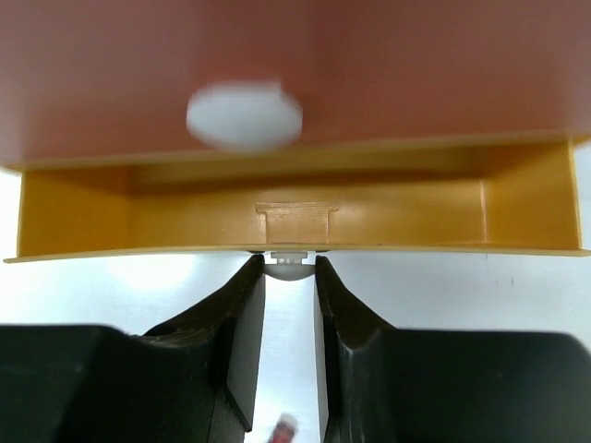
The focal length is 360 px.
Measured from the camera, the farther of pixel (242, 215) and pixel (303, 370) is pixel (303, 370).
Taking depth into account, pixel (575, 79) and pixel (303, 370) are 8.7 inches apart.
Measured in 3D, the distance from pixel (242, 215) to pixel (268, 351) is 4.6 inches.
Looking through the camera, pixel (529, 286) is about 9.2 inches away.
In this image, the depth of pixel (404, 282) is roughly 9.5 inches.
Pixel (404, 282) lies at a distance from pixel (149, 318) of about 7.0 inches.
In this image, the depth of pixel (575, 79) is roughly 2.7 inches.
